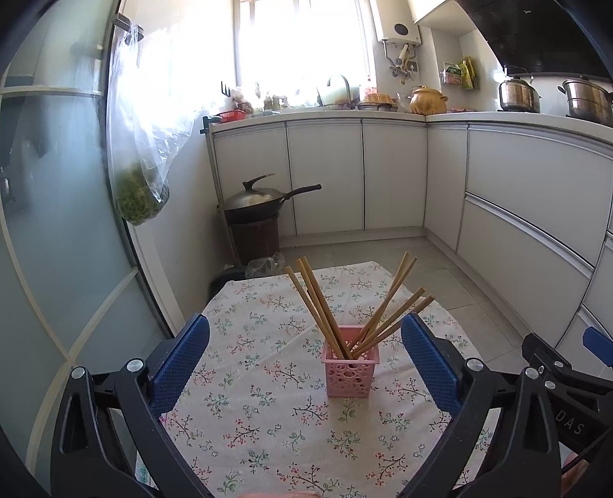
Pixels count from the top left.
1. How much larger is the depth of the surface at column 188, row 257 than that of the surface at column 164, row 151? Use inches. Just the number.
21.1
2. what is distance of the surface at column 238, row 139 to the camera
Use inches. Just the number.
44.1
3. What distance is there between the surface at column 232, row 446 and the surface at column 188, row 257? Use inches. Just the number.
28.6
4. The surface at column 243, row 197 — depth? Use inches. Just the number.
40.3
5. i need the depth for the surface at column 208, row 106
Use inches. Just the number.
40.2
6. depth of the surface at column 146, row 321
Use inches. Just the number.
16.0
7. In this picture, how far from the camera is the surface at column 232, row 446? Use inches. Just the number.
9.7
